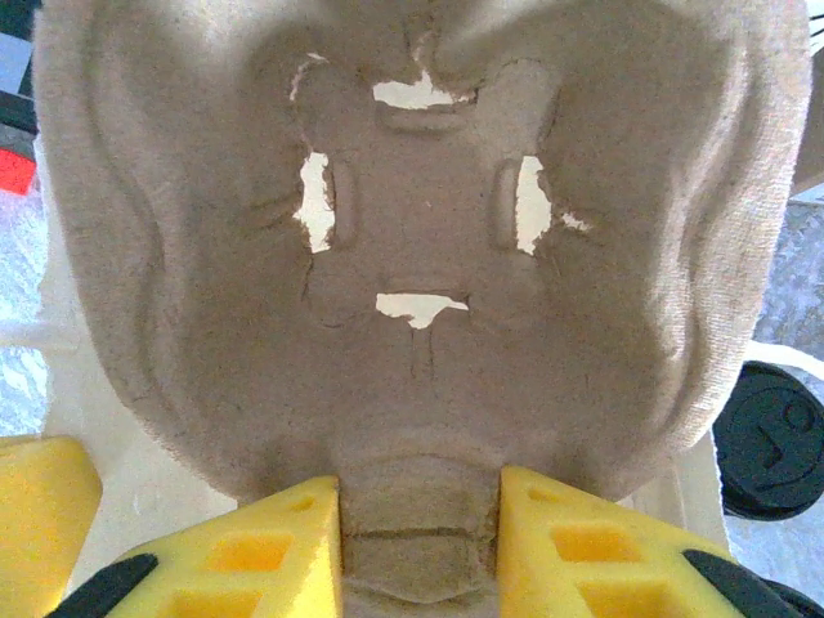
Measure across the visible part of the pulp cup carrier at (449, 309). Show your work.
Actual size ≈ 10.2 cm
Edge pixels: (84, 309), (758, 309)
Size in the image = 758 - 84 = 674 px
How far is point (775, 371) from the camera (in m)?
0.29
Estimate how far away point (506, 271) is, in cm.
11.0
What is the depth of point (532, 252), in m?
0.11
